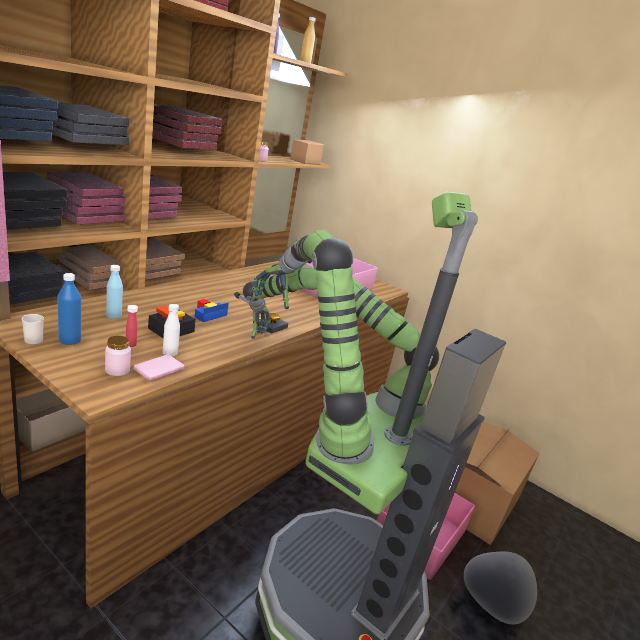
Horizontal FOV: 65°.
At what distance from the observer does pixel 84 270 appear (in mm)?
2347

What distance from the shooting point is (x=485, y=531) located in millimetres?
2483

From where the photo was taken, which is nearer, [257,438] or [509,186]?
[257,438]

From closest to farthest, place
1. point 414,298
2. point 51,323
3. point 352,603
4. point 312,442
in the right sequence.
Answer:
point 312,442, point 352,603, point 51,323, point 414,298

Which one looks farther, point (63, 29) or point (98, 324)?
point (63, 29)

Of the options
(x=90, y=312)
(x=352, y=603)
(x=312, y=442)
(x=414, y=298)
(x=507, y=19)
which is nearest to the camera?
(x=312, y=442)

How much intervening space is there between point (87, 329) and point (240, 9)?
173.1cm

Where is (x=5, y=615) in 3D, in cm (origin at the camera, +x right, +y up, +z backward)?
(-109.9, -103.2, -175.9)

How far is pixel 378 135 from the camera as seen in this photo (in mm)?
3096

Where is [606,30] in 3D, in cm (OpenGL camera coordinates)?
(130.8, 132.2, -229.9)

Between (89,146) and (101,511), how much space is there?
1486 mm

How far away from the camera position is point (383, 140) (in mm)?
3083

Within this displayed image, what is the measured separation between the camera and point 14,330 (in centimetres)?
184.6

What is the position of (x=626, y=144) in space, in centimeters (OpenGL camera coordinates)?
(143.0, 81.9, -234.9)

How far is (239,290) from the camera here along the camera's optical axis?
2.593 meters

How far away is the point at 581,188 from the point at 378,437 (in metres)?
1.773

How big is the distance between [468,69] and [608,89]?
0.704m

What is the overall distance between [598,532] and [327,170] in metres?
2.675

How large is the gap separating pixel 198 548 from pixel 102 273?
4.310 feet

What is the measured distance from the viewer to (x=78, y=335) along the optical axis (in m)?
1.834

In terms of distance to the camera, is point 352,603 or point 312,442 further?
point 352,603

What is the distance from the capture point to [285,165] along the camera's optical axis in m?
2.853

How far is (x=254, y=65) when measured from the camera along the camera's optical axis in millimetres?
2507
